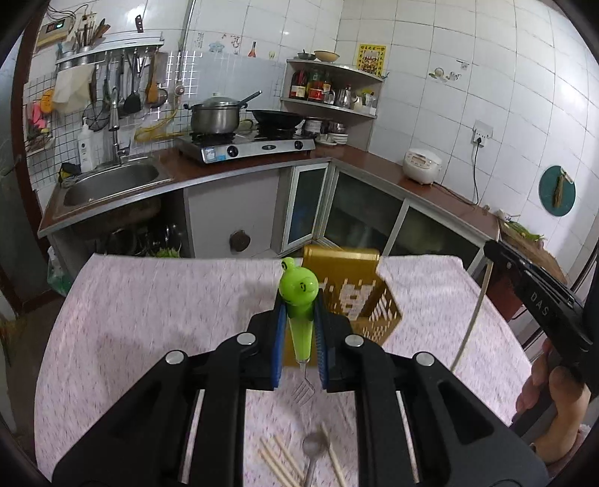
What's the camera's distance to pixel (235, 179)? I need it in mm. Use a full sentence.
Along the camera's viewing axis, pixel (235, 179) is 1028 mm out.
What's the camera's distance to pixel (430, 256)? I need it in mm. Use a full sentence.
Along the camera's viewing axis, pixel (430, 256) is 627 mm out.
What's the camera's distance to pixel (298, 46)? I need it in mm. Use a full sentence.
Along the camera's viewing axis, pixel (298, 46) is 1305 mm out.
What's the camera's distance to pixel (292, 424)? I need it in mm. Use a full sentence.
Along the camera's viewing axis, pixel (292, 424) is 241 mm out.
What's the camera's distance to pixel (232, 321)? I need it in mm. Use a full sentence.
Along the camera's viewing axis, pixel (232, 321) is 358 mm out.
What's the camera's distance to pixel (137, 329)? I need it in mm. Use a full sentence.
Along the camera's viewing axis, pixel (137, 329) is 295 mm out.
